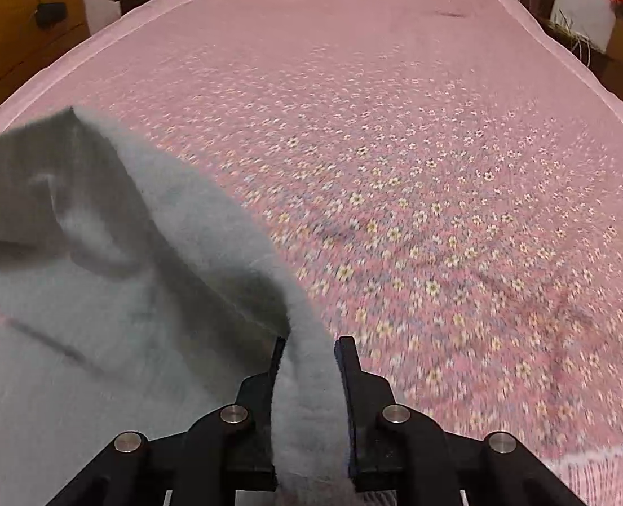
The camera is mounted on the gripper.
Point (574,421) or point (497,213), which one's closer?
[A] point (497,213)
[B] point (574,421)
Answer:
B
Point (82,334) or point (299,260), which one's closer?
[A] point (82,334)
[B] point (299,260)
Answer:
A
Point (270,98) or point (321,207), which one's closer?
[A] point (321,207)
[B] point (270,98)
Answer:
A
